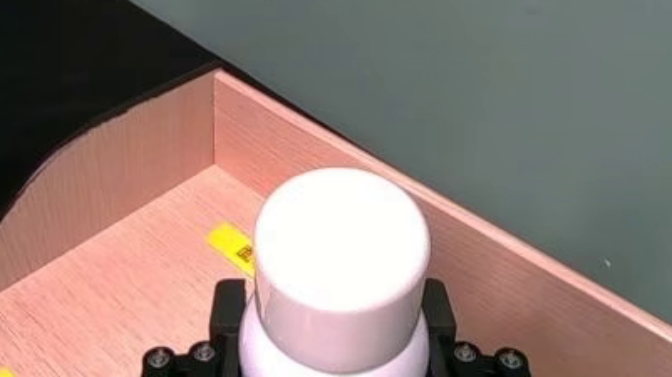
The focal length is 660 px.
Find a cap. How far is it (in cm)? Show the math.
Position in the image: (342, 238)
Edge pixels: (342, 168), (342, 372)
Apparent span = 372 - 168 = 204 px
Actual span ≈ 3.9 cm
Distance = focal length × actual span / apparent span = 660 × 3.9 / 204 = 12.6 cm
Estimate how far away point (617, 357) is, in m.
0.207
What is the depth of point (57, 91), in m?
0.521
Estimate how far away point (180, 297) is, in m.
0.260
